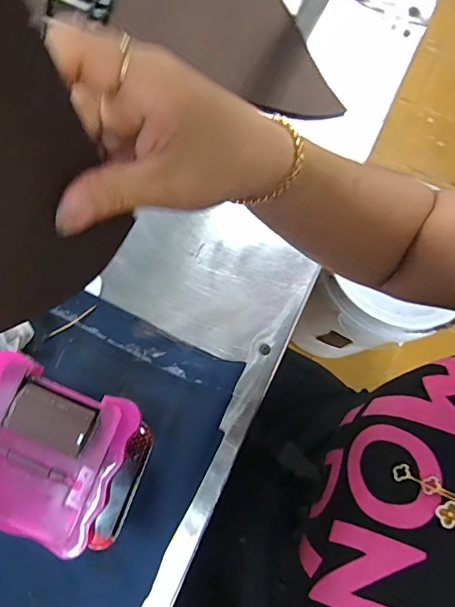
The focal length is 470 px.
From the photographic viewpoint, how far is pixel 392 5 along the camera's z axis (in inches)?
24.90

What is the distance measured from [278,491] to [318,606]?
199mm

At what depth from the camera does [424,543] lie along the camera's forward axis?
0.233m

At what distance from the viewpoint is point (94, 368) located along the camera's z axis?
16.47 inches

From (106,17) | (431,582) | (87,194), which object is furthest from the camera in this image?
(106,17)

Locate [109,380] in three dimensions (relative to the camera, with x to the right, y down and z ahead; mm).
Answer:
(-113, 76, 418)

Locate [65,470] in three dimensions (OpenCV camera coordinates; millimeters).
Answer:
(-104, 109, 272)

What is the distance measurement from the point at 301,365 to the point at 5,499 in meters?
0.476

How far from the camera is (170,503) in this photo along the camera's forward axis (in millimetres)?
400

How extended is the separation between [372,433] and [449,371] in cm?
5.4

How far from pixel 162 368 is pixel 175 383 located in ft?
0.063

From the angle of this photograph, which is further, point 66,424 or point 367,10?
point 367,10

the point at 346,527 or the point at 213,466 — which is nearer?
the point at 346,527

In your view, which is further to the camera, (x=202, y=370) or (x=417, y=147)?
(x=417, y=147)

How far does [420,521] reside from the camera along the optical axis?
240 mm

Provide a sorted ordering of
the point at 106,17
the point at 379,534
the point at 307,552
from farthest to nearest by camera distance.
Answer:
the point at 106,17 > the point at 307,552 > the point at 379,534

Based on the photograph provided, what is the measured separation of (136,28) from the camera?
1.957 ft

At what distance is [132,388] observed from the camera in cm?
42.0

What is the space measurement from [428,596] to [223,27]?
1.943 feet

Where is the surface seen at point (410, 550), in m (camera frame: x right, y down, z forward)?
(0.086, 0.124, 0.236)

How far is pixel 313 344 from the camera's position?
1.178 m

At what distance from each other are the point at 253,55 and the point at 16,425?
506 millimetres

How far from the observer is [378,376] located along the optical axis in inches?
48.23
